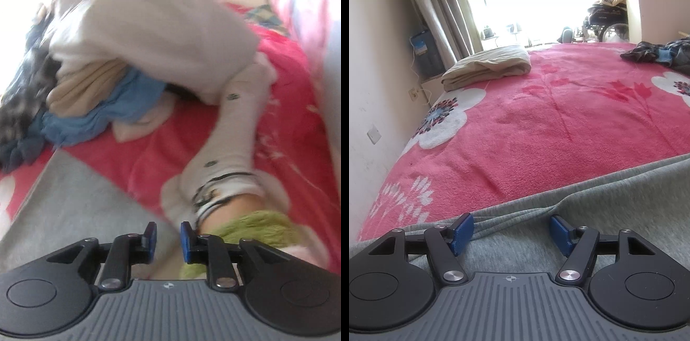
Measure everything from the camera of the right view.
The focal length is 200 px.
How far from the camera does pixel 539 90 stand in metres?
0.34

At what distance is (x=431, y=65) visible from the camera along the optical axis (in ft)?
3.97

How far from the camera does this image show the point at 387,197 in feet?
0.77

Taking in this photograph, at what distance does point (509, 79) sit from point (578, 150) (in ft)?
0.95

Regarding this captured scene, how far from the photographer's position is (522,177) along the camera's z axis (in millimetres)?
198

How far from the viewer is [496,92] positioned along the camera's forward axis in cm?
36.9

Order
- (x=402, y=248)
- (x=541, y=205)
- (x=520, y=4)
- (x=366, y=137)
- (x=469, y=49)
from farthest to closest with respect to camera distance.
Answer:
1. (x=520, y=4)
2. (x=469, y=49)
3. (x=366, y=137)
4. (x=541, y=205)
5. (x=402, y=248)

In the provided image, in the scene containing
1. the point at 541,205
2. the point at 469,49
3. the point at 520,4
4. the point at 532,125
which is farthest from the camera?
the point at 520,4

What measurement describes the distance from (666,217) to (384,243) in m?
0.19

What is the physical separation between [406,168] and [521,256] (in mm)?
233

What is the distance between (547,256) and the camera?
130mm

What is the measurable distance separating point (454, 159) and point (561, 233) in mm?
182

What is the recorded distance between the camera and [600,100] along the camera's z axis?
0.29 m

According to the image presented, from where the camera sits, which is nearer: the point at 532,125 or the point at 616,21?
the point at 532,125

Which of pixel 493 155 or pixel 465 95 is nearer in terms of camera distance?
pixel 493 155

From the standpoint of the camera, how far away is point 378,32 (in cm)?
77.4

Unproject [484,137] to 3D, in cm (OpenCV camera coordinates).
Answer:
(-4.7, -4.5, 26.3)

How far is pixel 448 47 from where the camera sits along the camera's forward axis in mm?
1143

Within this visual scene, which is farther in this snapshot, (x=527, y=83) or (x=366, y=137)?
(x=366, y=137)

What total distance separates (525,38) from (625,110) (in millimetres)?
2026

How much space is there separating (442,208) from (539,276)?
0.16m

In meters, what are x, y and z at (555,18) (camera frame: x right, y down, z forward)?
(0.424, -1.715, 1.700)

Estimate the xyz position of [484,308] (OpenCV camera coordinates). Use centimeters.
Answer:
(-1.0, 4.0, 4.6)
